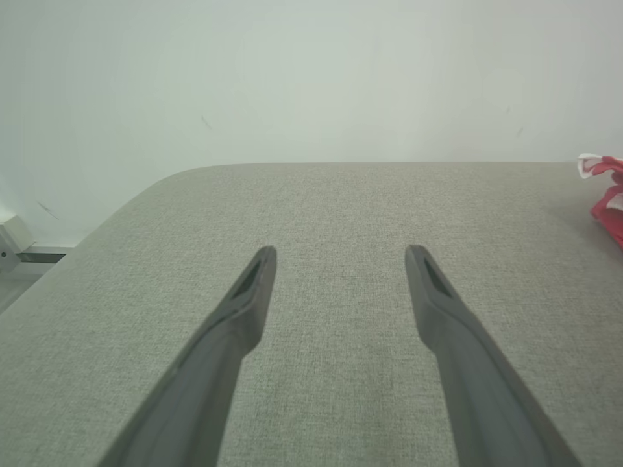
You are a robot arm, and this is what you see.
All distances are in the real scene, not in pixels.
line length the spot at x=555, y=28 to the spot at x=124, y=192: 89.0 cm
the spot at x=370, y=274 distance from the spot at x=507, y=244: 12.1 cm
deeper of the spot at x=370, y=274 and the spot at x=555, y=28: The spot at x=555, y=28
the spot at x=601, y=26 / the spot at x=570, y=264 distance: 49.6 cm
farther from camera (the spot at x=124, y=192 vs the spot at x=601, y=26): The spot at x=124, y=192
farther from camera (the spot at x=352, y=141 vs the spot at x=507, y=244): The spot at x=352, y=141
